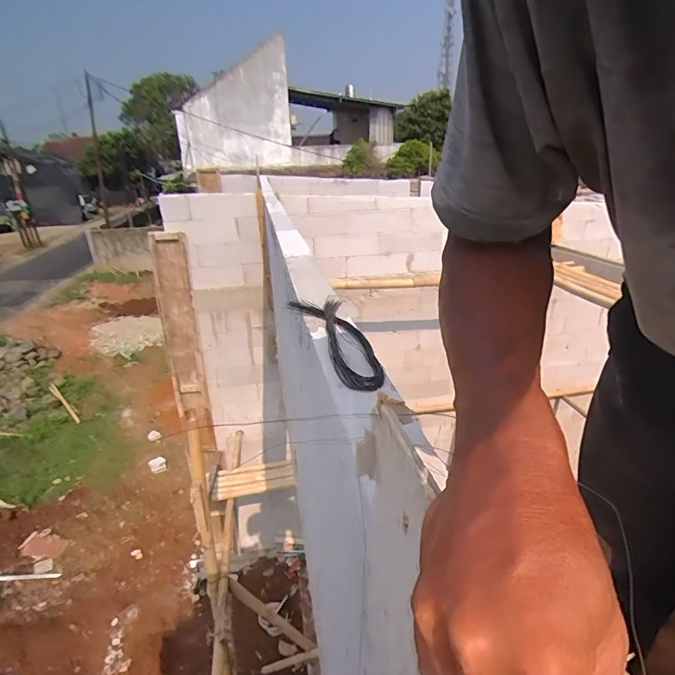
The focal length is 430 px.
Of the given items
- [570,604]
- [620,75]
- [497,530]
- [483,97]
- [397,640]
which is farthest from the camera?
[397,640]

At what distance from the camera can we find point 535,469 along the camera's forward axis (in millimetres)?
184

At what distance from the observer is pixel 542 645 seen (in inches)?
5.47

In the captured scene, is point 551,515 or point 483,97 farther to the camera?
point 483,97

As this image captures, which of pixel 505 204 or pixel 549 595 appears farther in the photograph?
pixel 505 204

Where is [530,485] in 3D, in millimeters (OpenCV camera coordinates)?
(80, 62, 178)

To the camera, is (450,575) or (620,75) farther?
(620,75)

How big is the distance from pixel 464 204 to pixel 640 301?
0.429 feet

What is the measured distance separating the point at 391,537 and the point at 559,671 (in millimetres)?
182

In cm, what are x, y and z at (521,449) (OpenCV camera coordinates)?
(8.3, 5.0, 19.2)

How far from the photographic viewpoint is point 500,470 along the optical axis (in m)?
0.19

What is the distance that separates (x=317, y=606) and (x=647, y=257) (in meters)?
1.58

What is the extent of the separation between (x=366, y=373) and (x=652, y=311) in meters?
0.44

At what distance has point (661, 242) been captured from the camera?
0.23 metres

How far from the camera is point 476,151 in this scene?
0.27 m

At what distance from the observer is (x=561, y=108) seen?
0.746 feet

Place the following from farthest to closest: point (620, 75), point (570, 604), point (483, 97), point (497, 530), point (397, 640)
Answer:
point (397, 640), point (483, 97), point (620, 75), point (497, 530), point (570, 604)

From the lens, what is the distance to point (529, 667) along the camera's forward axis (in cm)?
13.7

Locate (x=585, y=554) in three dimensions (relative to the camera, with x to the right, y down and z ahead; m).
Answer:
(0.092, 0.080, 0.158)

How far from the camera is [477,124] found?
0.26m

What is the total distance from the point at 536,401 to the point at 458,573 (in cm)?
9.0

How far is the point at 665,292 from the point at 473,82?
0.17 meters

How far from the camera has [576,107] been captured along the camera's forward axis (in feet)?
0.74
